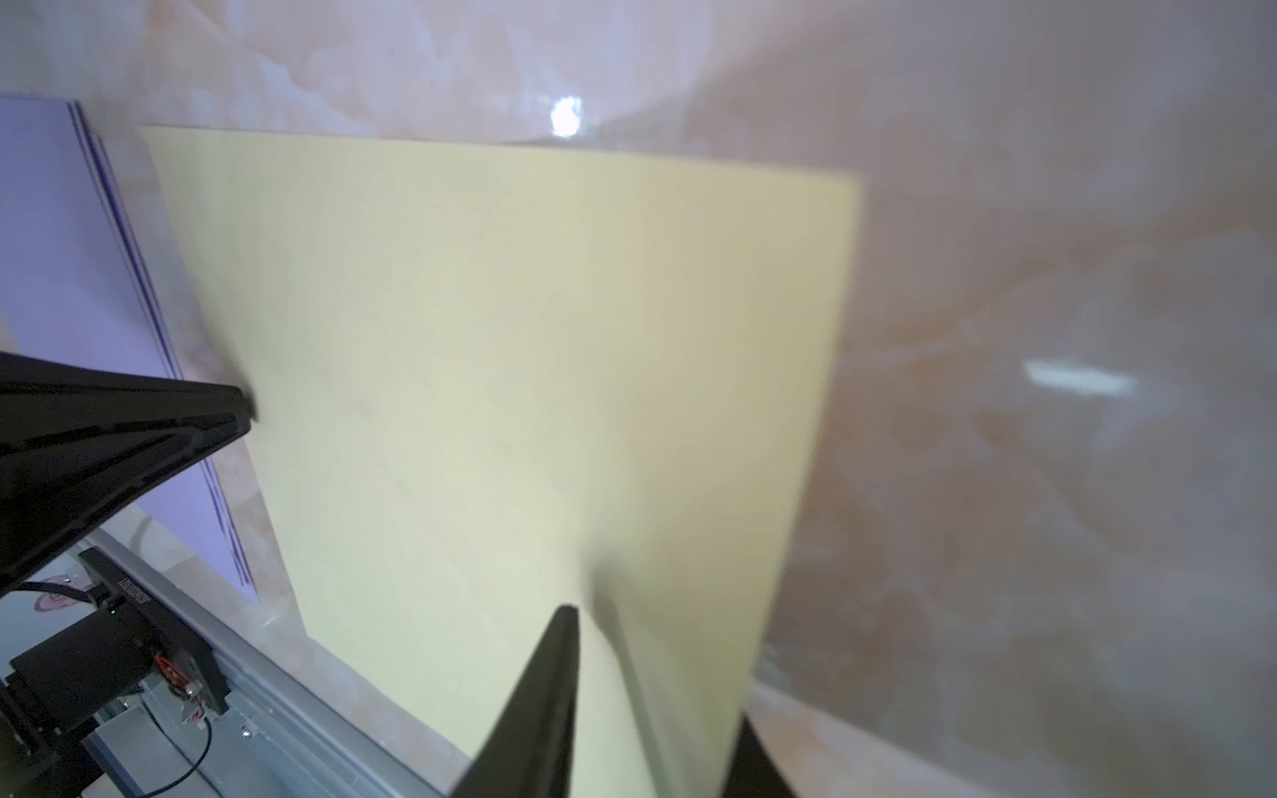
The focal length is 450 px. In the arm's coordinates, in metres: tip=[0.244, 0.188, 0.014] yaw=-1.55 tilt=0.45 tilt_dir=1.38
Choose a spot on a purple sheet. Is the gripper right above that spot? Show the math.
Purple sheet: pixel (95, 261)
Going straight down, the gripper lands at: (637, 620)
Error right in the picture ≈ -0.228 m
Error up in the picture ≈ 0.059 m
Picture right, in the arm's axes = (cos(yaw), sin(yaw)) = (cos(-1.55), sin(-1.55)) = (0.021, -1.000)
Picture up, in the arm's axes = (-sin(yaw), cos(yaw)) = (1.000, 0.021)
Move = error right × picture right + error up × picture up = -0.228 × (0.021, -1.000) + 0.059 × (1.000, 0.021) = (0.054, 0.229) m
Goal = tip + move = (0.244, 0.188) + (0.054, 0.229) = (0.298, 0.417) m
Length of the move = √(0.054² + 0.229²) = 0.235 m
Lined up (within 0.02 m)? 0.235 ≥ 0.02, so no
